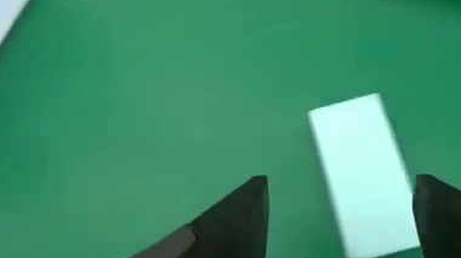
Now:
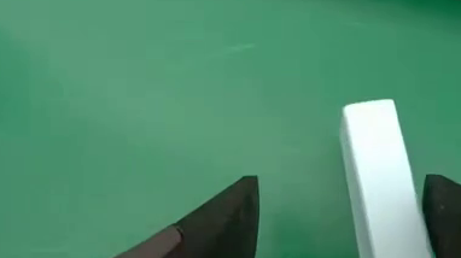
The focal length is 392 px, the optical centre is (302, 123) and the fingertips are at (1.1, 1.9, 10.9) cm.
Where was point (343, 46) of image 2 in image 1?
[362, 35]
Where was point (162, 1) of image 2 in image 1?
out of view
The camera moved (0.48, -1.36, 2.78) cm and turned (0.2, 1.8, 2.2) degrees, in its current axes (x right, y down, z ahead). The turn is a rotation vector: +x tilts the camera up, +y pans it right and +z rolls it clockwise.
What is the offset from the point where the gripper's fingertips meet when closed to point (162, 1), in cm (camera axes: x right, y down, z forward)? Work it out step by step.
Match in image 1: out of view, so can't triangulate
Depth ≈ 16.3 cm
Right of the camera = (x − centre x) × depth / focal length = (162 − 302) × 16.3 / 392 = -5.8 cm
Down from the camera = (y − centre y) × depth / focal length = (1 − 123) × 16.3 / 392 = -5.1 cm
From the fingertips = (right, down, depth) − fingertips = (-5.8, -5.1, 16.3) − (1.1, 1.9, 10.9) = (-6.9, -7.0, 5.4) cm
Between the fingers? no
